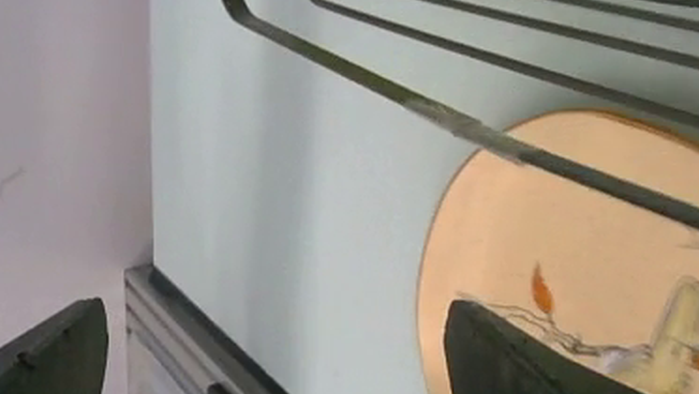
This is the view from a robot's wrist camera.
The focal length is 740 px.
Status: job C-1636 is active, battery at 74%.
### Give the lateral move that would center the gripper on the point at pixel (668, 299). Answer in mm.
Right 142mm.

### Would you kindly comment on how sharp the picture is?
Somewhat soft and blurry

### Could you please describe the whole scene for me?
A round-edged, peach-coloured item with an orange leaf-like shape and thin branching lines on it sits on a pale blue-grey surface, partly out of view. Dark parallel bars, like those of a rack, cross the upper part of the picture. Two dark gripper fingers show at the bottom, with a grey metallic-looking edge and a pale pinkish area on the left.

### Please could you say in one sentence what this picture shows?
It shows a close view from a gripper of a pale surface with dark rack-like bars and a peach-coloured, curved item with an orange leaf-like design.

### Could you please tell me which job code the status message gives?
C-1636

